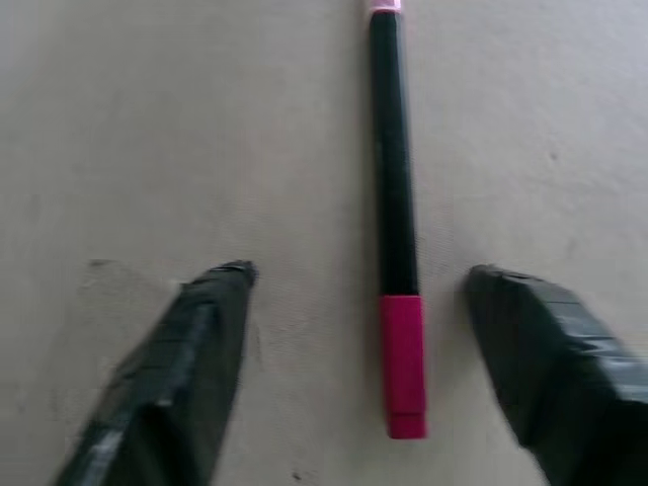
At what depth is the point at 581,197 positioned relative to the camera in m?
0.110

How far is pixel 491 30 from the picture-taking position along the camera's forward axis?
12.1 centimetres

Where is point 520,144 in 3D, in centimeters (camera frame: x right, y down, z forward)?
(5.7, -2.8, 11.3)

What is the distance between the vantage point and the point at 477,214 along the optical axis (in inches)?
4.20

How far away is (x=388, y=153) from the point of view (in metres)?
0.105

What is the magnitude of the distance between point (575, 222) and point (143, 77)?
131 mm

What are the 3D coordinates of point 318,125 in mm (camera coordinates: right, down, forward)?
(0, -34, 114)

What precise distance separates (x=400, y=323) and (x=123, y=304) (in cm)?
7.0

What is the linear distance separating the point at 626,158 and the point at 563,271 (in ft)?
0.133

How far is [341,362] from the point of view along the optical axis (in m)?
0.100

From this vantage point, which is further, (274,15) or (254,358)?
(274,15)

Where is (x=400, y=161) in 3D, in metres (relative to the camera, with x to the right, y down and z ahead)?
(0.021, -0.021, 0.104)

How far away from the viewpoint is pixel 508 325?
80mm

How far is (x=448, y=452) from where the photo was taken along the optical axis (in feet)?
0.308

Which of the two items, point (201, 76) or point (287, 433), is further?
point (201, 76)

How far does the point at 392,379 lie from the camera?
95mm

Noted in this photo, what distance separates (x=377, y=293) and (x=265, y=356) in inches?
1.27

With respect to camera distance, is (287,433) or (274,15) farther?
(274,15)

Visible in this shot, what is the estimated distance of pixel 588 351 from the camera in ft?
0.200
